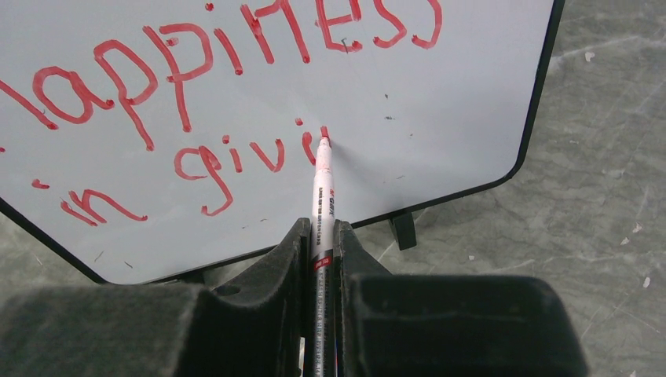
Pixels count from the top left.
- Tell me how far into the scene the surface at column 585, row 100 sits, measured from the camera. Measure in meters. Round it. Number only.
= 0.28
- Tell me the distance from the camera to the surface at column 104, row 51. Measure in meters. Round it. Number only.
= 0.14
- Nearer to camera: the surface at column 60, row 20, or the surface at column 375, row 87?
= surface at column 60, row 20
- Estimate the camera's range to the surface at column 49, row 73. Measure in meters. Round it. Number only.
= 0.14
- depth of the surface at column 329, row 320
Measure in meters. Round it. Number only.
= 0.11
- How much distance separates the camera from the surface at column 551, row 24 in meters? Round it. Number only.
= 0.17
